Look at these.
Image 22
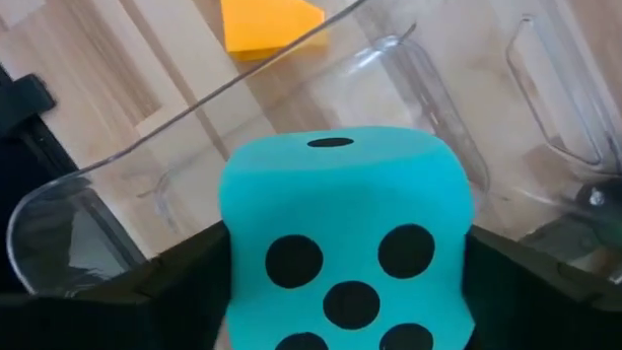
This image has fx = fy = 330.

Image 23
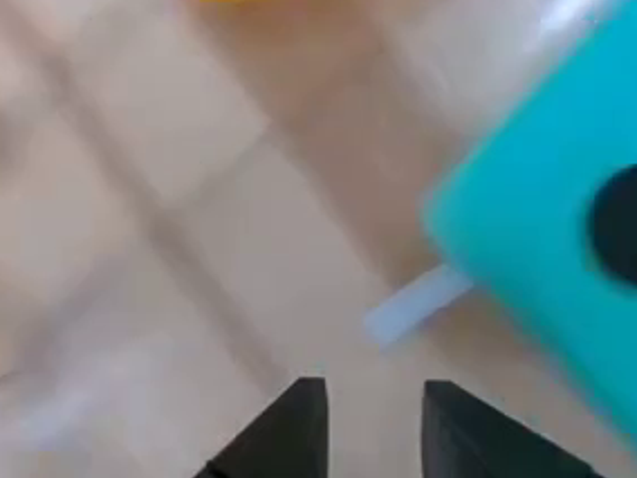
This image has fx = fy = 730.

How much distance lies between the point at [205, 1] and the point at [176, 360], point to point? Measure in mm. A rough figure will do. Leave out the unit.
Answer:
94
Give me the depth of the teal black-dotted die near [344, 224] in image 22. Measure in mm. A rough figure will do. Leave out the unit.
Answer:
86
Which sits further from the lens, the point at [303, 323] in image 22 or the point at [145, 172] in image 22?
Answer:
point at [145, 172] in image 22
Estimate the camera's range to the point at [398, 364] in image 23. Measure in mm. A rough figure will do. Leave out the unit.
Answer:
187
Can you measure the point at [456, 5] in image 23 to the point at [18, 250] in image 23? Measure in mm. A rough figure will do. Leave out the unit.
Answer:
133
